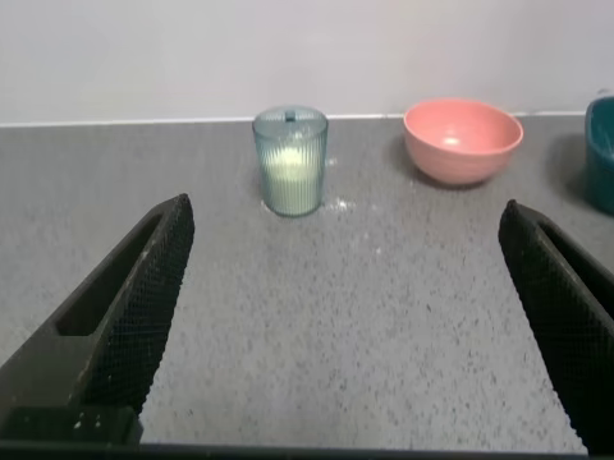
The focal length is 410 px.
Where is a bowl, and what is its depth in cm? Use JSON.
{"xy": [463, 141], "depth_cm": 57.4}
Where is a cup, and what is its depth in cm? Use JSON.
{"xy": [291, 161], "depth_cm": 45.0}
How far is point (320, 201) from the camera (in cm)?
51.0
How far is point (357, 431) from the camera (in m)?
0.31
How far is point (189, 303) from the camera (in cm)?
40.5
